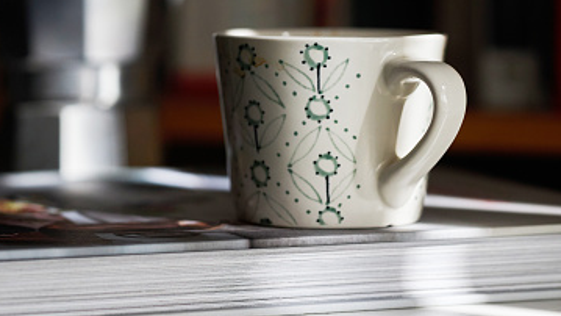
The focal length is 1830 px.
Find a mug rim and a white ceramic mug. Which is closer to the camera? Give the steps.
Mug rim: pixel (325, 33), depth ≈ 77.5 cm
White ceramic mug: pixel (333, 122), depth ≈ 67.3 cm
Compare the depths: 67.3 < 77.5
Closer to the camera: white ceramic mug
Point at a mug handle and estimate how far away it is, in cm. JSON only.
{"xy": [436, 132], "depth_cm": 66.7}
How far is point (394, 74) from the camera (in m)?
0.67
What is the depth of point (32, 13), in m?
0.95
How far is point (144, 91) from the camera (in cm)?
97.7
